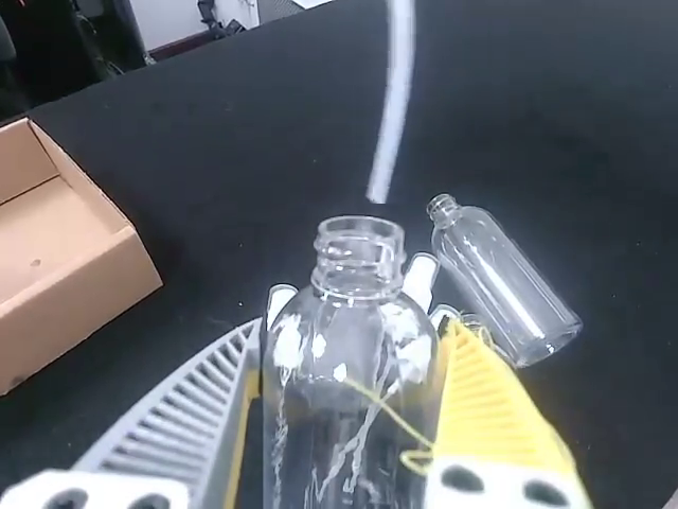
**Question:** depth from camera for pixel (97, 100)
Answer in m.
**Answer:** Pixel (97, 100) sits about 0.485 m away.

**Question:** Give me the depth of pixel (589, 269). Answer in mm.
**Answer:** Somewhere near 311 mm.

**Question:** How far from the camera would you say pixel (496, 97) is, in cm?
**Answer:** Looks like 44.1 cm.

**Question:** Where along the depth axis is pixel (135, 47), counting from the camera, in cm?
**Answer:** The depth is 163.0 cm.

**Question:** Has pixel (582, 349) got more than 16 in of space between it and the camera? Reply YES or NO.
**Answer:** NO

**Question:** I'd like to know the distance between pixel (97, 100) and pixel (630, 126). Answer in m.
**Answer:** ~0.490 m

